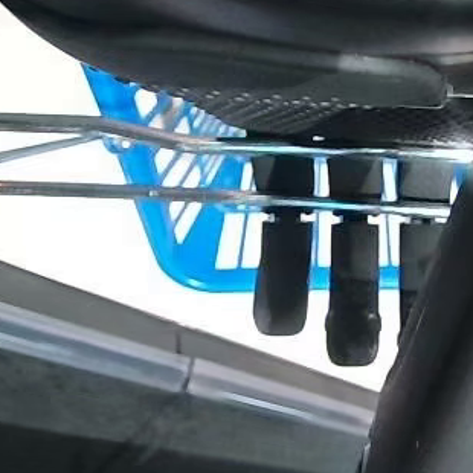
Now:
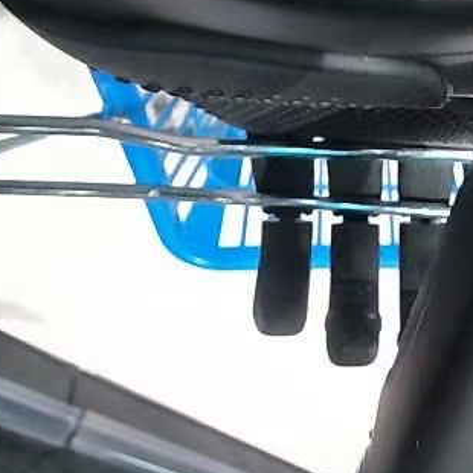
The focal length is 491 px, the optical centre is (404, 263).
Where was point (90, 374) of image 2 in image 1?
[190, 328]
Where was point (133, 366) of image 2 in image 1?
[225, 316]
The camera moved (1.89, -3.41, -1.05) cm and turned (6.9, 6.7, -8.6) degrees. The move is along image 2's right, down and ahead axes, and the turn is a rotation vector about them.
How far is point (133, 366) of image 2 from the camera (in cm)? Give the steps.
Match in image 1: (225, 316)
Lens distortion: small
Without the rotation = (225, 316) rotated by (-6.9, -6.7, 8.6) degrees = (142, 347)
Shift in y = 347 - 366 = -19 px
Pixels from centre = 347 - 263 = 84 px
Depth = (focal length * move down - pixels from centre * move ahead) / shift = (491 * (-3.41) - 84 * (-1.05)) / (-19) = (-1674.31 - (-88.2)) / (-19) = -1586.11 / (-19) = 83.5 cm
